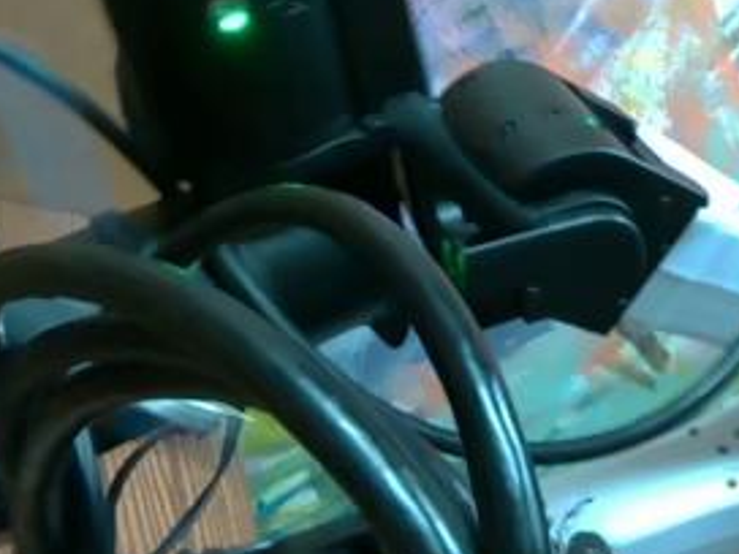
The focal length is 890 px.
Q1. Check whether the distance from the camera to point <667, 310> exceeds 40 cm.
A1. Nope.

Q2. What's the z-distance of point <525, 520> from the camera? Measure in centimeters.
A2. 7.7 cm.

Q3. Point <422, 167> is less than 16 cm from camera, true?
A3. Nope.

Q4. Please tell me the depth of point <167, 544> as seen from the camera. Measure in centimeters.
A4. 56.6 cm.

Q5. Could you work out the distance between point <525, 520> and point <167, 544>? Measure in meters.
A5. 0.525 m.

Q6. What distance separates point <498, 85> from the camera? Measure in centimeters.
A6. 27.3 cm.

